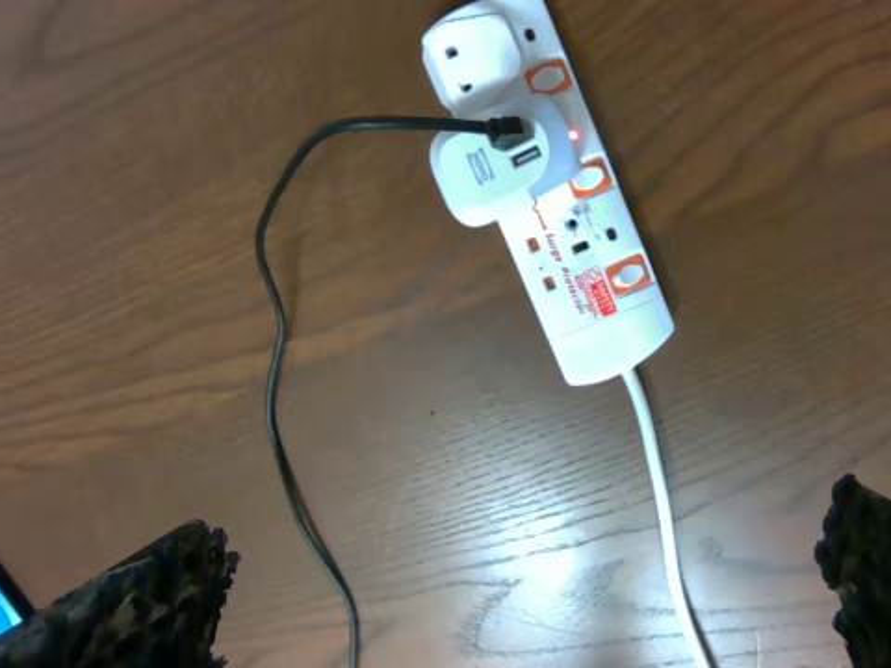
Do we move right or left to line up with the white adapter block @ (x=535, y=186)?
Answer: Right.
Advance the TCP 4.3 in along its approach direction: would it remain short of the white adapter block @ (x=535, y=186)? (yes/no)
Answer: Yes.
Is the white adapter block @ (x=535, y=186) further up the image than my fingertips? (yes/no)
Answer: Yes.
